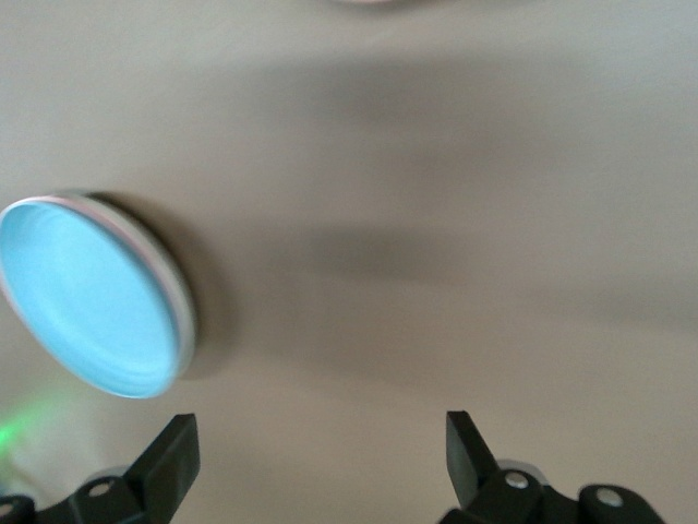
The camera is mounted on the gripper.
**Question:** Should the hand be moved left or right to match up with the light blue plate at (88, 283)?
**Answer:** Left

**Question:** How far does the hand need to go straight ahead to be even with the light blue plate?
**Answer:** 0.222 meters

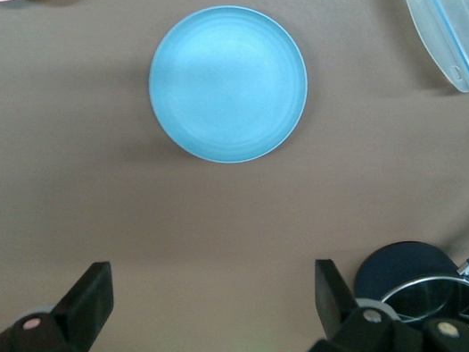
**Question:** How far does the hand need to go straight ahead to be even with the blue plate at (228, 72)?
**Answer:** 0.307 meters

